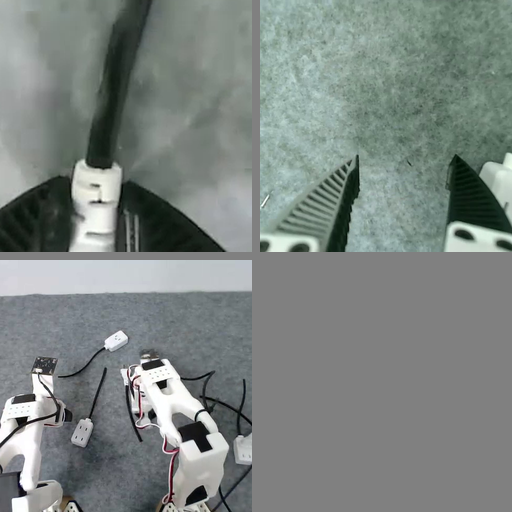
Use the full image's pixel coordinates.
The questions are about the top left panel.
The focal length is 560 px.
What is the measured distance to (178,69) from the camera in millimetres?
116

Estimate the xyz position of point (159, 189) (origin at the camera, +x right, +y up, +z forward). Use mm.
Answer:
(8, -15, 135)

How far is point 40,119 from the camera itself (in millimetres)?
123

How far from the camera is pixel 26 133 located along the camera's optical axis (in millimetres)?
125

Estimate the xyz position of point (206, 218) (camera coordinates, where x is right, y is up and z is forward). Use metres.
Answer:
(0.020, -0.023, 0.140)

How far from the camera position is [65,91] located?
0.391 ft

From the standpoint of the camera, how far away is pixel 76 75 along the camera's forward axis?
0.384 feet

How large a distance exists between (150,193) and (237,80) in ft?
0.099

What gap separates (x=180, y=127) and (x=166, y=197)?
0.021m

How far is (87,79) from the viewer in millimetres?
118

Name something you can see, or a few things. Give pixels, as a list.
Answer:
- cord (138, 23)

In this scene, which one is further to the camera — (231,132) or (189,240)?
(231,132)

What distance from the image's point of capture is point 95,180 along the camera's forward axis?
11.6cm

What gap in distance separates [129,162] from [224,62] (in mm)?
33

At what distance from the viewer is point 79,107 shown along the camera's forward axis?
121mm

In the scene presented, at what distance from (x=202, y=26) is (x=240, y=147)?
0.032m
